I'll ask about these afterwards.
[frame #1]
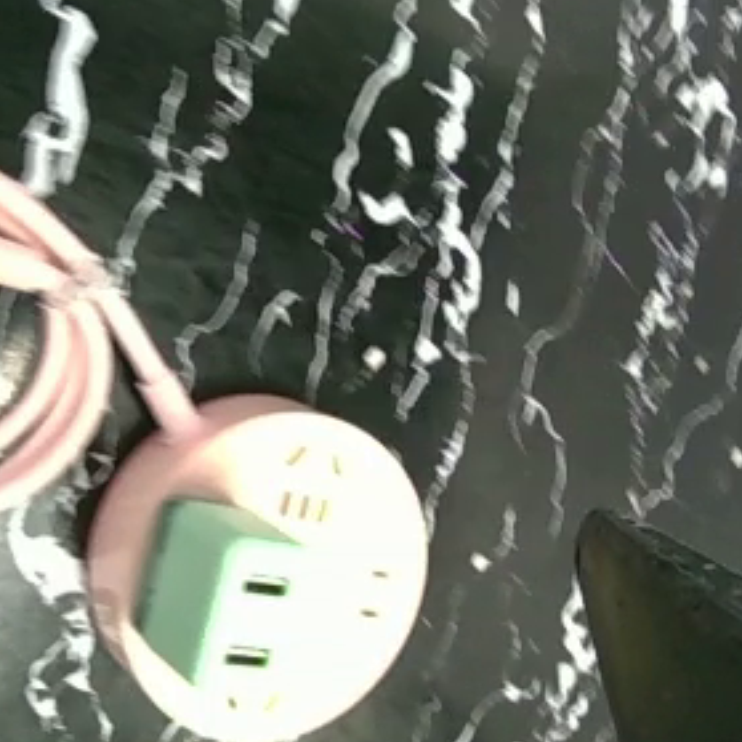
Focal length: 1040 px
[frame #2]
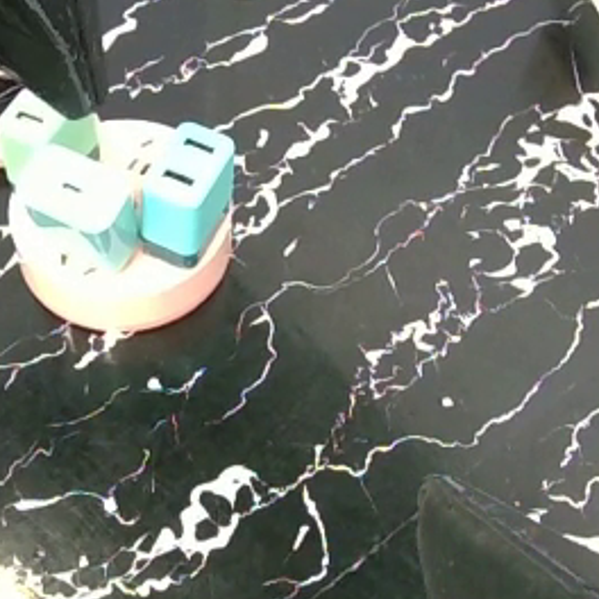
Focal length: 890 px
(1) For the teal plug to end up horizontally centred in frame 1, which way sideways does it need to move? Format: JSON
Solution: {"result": "right"}
